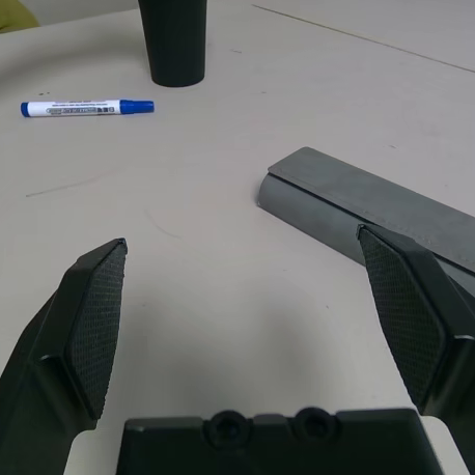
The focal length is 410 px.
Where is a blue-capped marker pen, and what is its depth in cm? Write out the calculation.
Pixel: (88, 107)
Opposite edges: (21, 109), (153, 106)
Size in the image = √((153 − 21)² + (109 − 106)²) = 132 px
True size ≈ 11.9 cm
Distance = focal length × true size ÷ size in the image = 410 × 11.9 ÷ 132 = 37.0 cm
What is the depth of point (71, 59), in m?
0.486
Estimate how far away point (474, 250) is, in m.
0.208
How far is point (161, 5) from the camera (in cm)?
36.0
